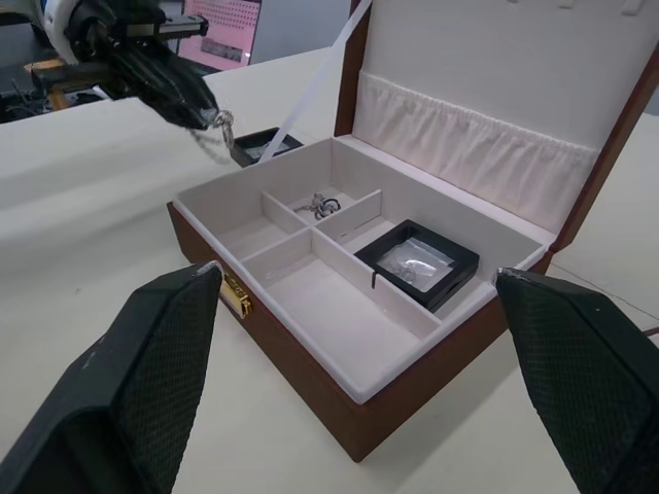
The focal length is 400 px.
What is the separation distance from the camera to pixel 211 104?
0.825ft

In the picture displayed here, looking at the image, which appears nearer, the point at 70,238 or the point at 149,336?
the point at 149,336

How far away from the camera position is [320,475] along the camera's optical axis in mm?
206

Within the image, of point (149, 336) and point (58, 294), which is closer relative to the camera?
point (149, 336)

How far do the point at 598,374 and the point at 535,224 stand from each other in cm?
23.6

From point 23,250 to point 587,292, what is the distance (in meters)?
0.422

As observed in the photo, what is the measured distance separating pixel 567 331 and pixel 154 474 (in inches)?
3.02

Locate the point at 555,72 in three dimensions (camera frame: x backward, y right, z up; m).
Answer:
(-0.246, 0.141, 0.109)

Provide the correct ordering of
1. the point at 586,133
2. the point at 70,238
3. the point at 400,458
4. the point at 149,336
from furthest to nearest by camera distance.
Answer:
the point at 70,238 → the point at 586,133 → the point at 400,458 → the point at 149,336

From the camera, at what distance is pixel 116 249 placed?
34.9 cm

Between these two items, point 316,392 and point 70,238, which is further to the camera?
point 70,238

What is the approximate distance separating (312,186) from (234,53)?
2.814 ft

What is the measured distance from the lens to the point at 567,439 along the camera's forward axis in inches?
2.95

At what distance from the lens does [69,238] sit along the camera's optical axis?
14.27 inches

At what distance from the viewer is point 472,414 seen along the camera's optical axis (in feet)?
0.753

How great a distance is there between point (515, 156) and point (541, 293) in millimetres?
223

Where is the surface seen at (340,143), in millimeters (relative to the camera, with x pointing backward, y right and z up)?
(-375, 10, 97)

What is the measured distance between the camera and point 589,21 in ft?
0.742

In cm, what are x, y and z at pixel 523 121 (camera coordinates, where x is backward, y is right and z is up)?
(-26.8, 13.1, 8.4)

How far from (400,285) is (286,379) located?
9.8 cm

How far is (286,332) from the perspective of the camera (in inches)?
8.45

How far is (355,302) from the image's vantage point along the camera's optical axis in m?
0.289

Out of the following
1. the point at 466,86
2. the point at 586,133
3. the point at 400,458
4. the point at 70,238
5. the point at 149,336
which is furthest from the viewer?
the point at 70,238
